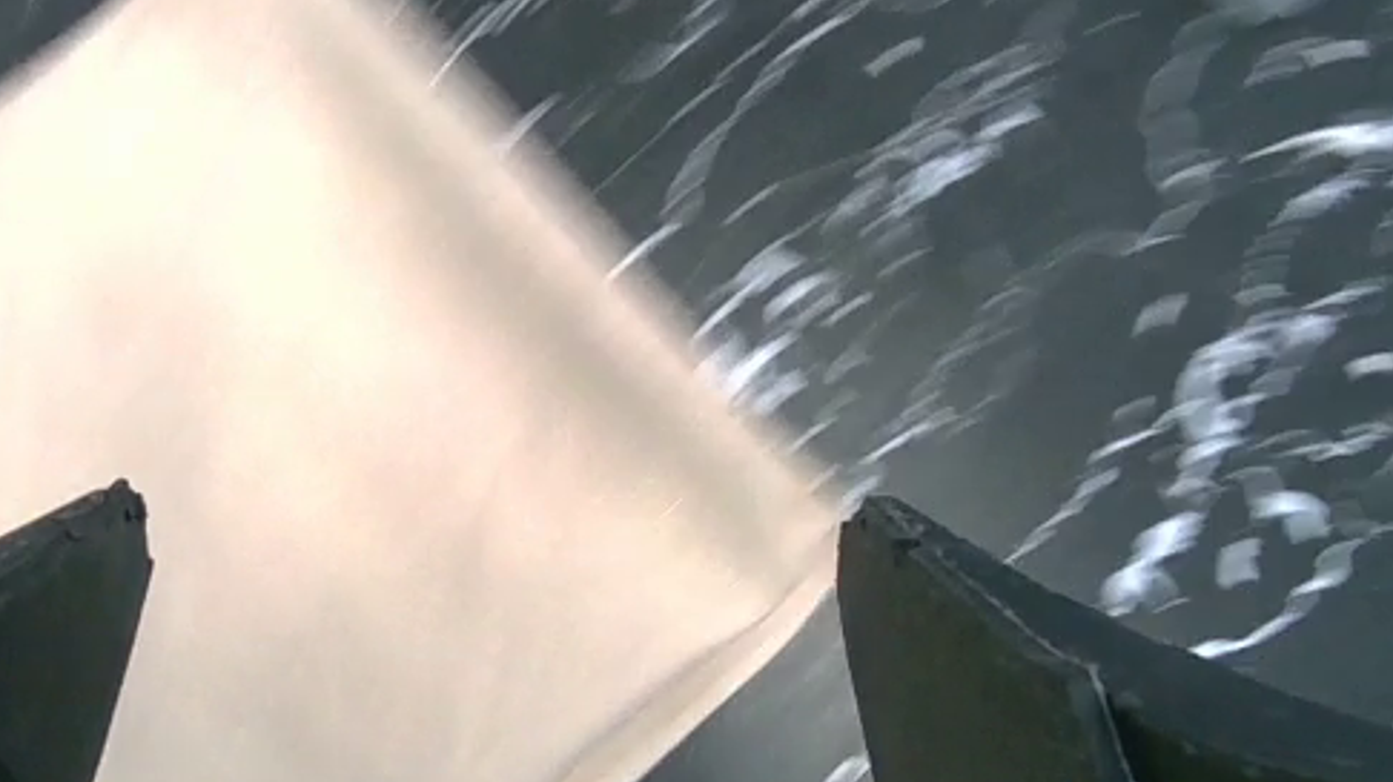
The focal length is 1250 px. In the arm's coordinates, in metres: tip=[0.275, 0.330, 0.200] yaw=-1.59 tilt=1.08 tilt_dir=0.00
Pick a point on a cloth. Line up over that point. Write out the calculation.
Cloth: at (236, 287)
Where the gripper would land: (535, 582)
Offset right in the image ≈ -0.083 m
Offset up in the image ≈ 0.081 m
Image right, in the arm's axes = (cos(yaw), sin(yaw)) = (cos(-1.59), sin(-1.59)) = (-0.019, -1.000)
Image up, in the arm's axes = (-sin(yaw), cos(yaw)) = (1.000, -0.019)
Move = offset right × image right + offset up × image up = -0.083 × (-0.019, -1.000) + 0.081 × (1.000, -0.019) = (0.083, 0.081) m
Goal = tip + move = (0.275, 0.330) + (0.083, 0.081) = (0.358, 0.411) m
Distance to move = √(0.083² + 0.081²) = 0.116 m
Lined up before the move (within 0.02 m)? 0.116 ≥ 0.02, so no
